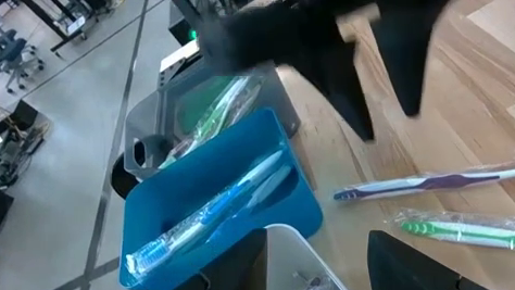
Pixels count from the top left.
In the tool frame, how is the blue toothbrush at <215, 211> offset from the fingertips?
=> 8.5 cm left, 7.9 cm down, 20.9 cm forward
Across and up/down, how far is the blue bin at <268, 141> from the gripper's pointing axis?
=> 3.8 cm left, 2.6 cm down
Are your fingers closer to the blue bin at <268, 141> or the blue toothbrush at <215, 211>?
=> The blue toothbrush
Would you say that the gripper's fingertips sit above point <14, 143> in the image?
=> No
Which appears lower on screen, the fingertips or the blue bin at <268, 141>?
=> The fingertips
